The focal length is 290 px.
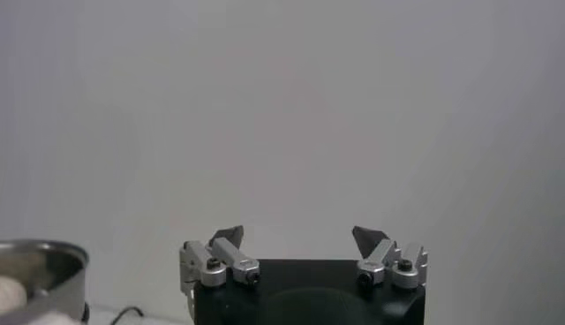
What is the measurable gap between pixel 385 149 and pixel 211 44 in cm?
40.1

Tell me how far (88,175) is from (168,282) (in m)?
0.302

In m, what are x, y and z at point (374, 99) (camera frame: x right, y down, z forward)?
(0.161, -0.117, 0.523)

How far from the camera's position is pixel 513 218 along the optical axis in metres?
0.489

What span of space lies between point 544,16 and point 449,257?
426 millimetres

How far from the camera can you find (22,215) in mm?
696

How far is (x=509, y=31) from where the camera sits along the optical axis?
475mm

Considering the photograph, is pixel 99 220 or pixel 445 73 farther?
pixel 99 220

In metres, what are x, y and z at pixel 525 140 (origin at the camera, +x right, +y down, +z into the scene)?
(0.403, -0.039, 0.481)

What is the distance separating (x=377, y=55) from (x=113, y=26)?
22.50 inches

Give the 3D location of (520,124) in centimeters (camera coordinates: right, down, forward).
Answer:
(39.5, -6.7, 48.2)

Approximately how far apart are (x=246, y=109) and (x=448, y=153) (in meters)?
0.379

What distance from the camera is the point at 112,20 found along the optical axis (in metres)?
0.638

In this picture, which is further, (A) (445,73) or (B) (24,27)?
(B) (24,27)

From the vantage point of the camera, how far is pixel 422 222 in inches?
20.31

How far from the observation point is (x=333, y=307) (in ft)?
0.410

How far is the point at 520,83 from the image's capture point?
0.479m

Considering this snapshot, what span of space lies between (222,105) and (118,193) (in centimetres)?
30.8

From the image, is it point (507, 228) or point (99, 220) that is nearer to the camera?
point (507, 228)

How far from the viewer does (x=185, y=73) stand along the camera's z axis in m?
0.596

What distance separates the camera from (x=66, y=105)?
0.663 m
